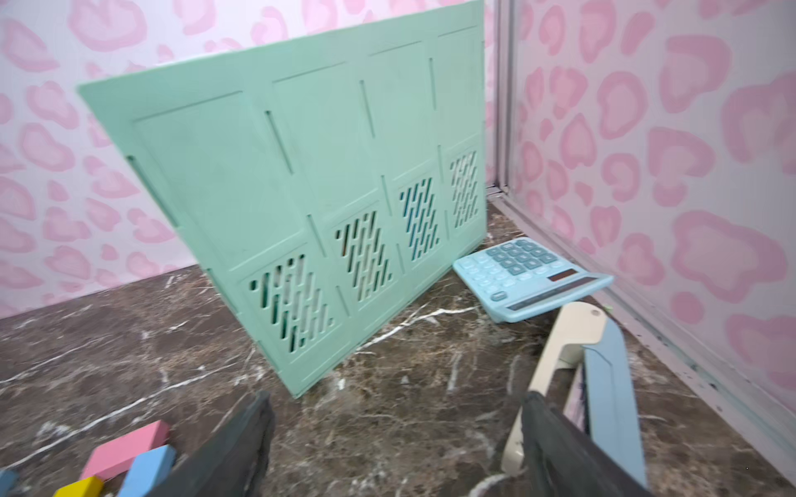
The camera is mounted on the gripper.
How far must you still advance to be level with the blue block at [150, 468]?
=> About 7.7 cm, forward only.
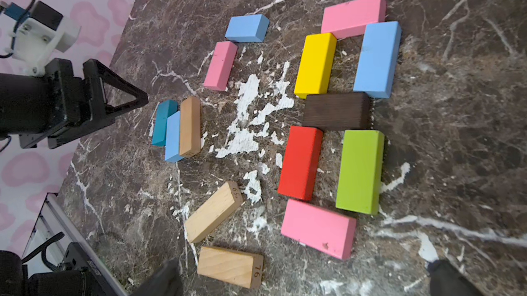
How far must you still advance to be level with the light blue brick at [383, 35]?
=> About 18.6 cm, forward only.
